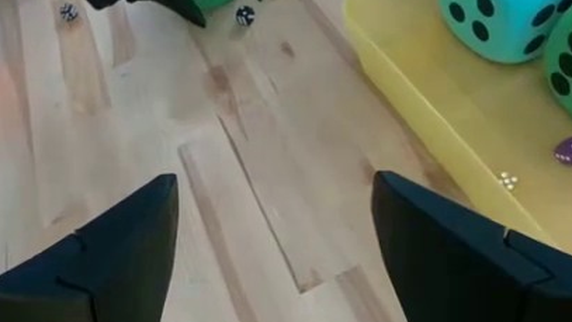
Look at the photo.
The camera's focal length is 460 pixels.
To nudge the small purple die near <571, 151> with the gripper, which way should the gripper head, right or left, from the camera's view? Answer: right
If we cropped this photo down to only its left half, would the part of the tray near <484, 114> still be in it? Answer: no
Should a person facing the camera turn right to look at the small purple die near <571, 151>? Answer: no
Would shoving the tray near <484, 114> rightward bring it closer to the middle of the picture? Answer: no
